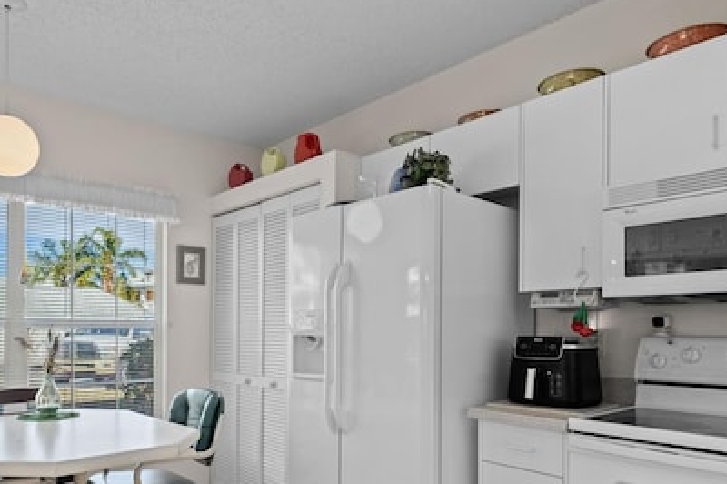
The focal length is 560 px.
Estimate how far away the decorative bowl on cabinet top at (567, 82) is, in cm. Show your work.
Opposite edges: (536, 91), (604, 70)
Real size ≈ 29.0 cm
Apparent size = √((604 − 536)² + (91 − 70)²) = 71 px
Distance = focal length × real size / apparent size = 560 × 29.0 / 71 = 228.7 cm
